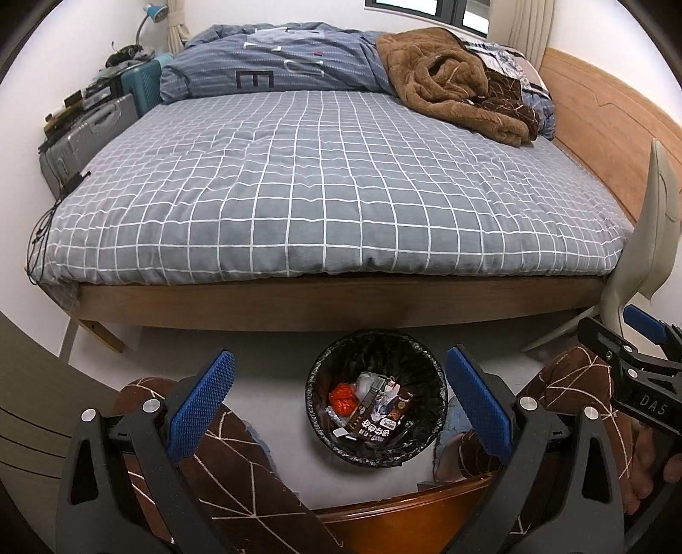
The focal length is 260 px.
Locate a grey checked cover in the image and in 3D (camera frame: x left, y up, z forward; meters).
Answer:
(324, 179), at (0.023, 0.159, 0.392)

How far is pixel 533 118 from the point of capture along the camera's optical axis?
0.640 metres

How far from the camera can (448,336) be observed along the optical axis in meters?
0.812

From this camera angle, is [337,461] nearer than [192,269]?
No

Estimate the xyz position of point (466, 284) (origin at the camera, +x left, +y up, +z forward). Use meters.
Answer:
(-0.226, -0.007, 0.427)

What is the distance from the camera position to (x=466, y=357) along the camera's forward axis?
0.096m

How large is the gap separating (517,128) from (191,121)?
3.524 feet

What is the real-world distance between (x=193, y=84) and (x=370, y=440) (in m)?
1.370

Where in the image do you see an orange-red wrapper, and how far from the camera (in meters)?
(343, 399), 0.611 meters

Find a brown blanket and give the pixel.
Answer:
(460,80)

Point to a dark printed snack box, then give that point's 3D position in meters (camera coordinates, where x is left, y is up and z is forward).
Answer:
(386, 416), at (-0.108, -0.308, 0.531)

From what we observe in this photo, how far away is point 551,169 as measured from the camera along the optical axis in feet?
2.021

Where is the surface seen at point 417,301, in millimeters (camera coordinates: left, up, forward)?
(-146, -40, 467)

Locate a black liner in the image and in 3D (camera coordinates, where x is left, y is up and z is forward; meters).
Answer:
(430, 383), at (-0.195, -0.221, 0.505)

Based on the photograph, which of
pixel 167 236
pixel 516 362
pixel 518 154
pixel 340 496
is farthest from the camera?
pixel 516 362

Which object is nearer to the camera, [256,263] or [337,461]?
[256,263]

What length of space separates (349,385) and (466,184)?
1.748 feet

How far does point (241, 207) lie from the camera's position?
33.9cm

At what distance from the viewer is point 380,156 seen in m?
0.474

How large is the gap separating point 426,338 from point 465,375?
76.3cm

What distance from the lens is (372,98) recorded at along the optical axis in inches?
32.31

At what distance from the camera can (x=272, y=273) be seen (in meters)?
0.347
